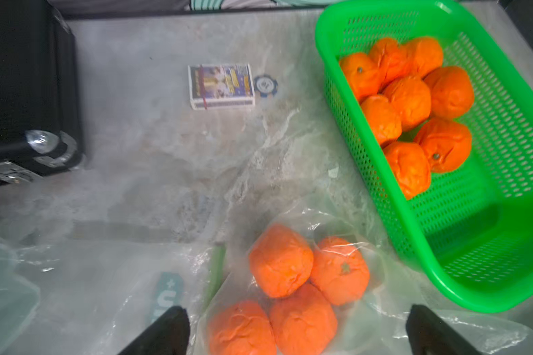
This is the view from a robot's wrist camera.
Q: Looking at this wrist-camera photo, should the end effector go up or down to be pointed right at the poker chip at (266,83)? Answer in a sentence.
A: For the jaws to point directly at the poker chip at (266,83), the camera frame direction is up.
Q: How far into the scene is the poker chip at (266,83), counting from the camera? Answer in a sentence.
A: From the lens, the poker chip at (266,83) is about 0.363 m away.
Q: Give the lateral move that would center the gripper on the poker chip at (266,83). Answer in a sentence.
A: The arm's lateral step to align the jaws with the poker chip at (266,83) is 0.050 m left.
